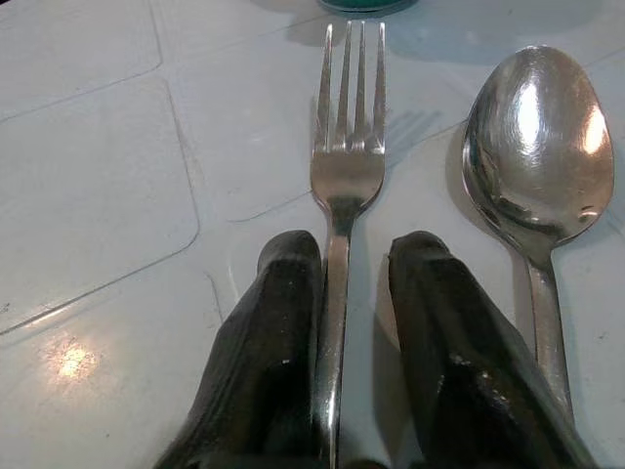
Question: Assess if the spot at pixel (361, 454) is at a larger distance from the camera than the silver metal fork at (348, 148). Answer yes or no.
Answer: no

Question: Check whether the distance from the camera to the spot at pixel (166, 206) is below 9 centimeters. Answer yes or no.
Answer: no

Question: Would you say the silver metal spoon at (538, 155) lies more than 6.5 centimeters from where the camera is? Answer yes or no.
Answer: yes

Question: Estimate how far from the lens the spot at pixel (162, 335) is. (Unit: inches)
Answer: about 3.9 inches

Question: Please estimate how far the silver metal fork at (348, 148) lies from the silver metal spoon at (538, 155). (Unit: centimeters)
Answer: about 5.6 centimeters

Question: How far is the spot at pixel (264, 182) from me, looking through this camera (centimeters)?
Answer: about 13.0 centimeters

